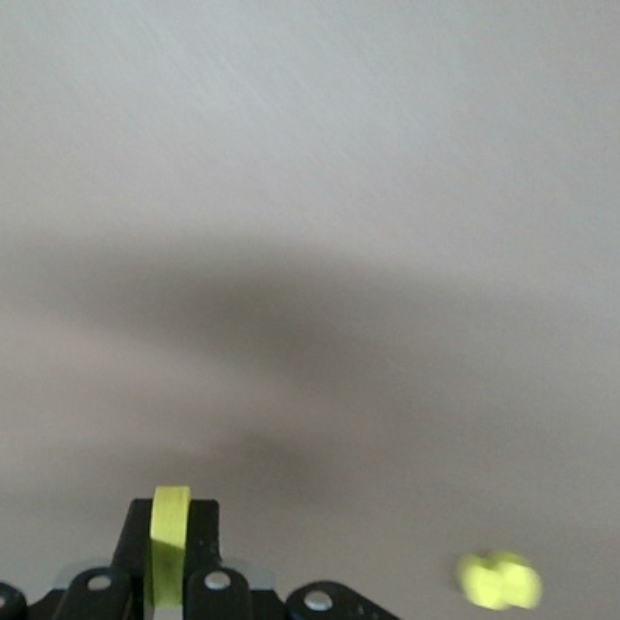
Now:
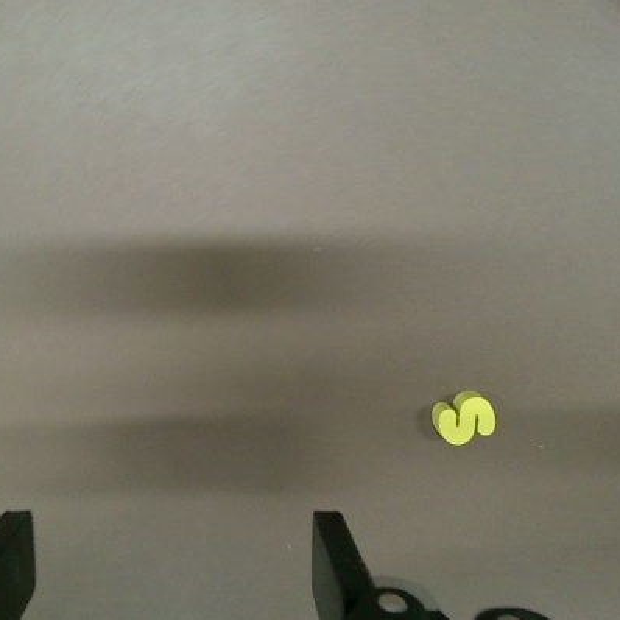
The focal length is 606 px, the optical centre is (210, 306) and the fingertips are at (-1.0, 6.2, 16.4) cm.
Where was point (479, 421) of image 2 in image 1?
[518, 591]
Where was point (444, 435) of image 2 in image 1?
[471, 592]
